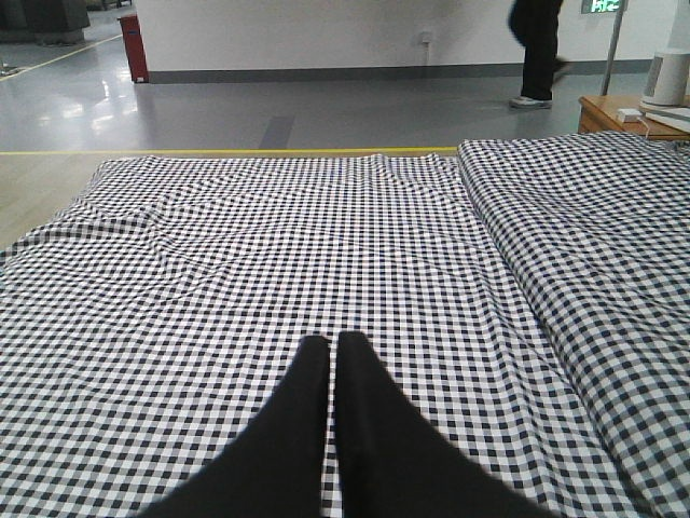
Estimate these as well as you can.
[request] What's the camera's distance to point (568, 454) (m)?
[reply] 0.620
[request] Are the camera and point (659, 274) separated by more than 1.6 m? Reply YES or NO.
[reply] NO
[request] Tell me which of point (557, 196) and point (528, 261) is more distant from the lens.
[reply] point (557, 196)
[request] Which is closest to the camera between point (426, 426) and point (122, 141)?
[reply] point (426, 426)
